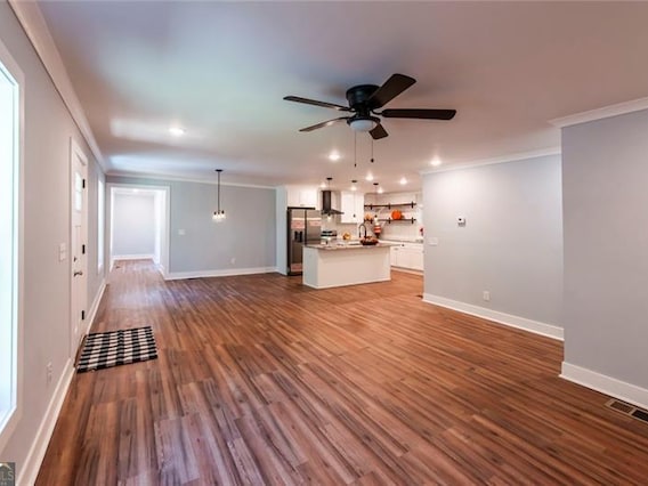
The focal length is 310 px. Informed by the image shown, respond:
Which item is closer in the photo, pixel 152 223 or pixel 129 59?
pixel 129 59

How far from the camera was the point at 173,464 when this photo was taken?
1.72m

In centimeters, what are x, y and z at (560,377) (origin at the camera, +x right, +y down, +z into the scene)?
(224, 127, 303)

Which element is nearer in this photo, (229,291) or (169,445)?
(169,445)

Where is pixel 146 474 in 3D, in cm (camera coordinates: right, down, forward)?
(-98, 127, 164)

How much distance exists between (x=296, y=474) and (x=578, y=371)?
112 inches

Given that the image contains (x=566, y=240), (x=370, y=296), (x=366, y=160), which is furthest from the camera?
(x=370, y=296)

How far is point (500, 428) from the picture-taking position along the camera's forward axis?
2195 mm

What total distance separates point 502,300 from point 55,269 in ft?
17.3

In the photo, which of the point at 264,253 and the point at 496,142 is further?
the point at 264,253

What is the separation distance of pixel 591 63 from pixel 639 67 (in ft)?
1.22

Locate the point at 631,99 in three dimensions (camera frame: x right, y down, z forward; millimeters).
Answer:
(2506, -1173, 2636)

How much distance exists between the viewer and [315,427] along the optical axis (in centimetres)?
210

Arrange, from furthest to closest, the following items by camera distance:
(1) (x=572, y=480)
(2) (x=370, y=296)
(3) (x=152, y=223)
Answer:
1. (3) (x=152, y=223)
2. (2) (x=370, y=296)
3. (1) (x=572, y=480)

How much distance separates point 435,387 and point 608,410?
130cm

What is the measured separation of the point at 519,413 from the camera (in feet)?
7.83

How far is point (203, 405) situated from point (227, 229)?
6.01 m

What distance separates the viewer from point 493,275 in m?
4.74

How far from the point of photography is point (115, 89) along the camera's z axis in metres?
2.43

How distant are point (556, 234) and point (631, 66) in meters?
2.41

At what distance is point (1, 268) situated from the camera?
4.35 feet

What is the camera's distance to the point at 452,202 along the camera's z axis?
525cm

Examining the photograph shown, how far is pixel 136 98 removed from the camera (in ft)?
8.52
